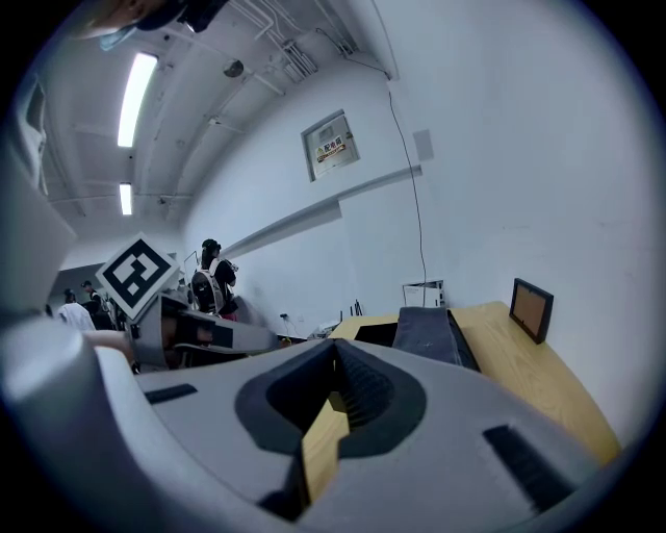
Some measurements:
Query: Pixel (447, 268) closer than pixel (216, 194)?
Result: yes
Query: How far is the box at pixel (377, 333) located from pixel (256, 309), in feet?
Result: 6.8
